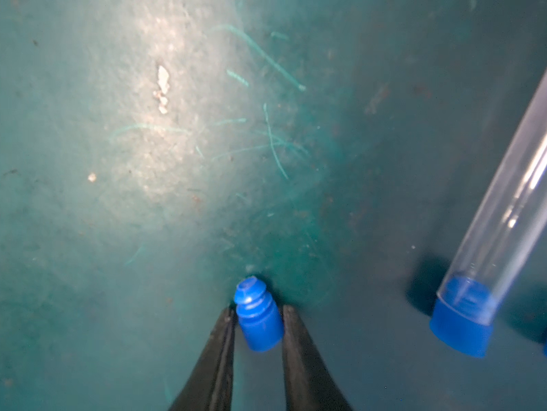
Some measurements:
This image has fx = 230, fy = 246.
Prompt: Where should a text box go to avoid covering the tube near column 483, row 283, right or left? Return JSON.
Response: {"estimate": "left"}

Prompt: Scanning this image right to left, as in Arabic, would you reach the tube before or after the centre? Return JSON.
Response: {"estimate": "before"}

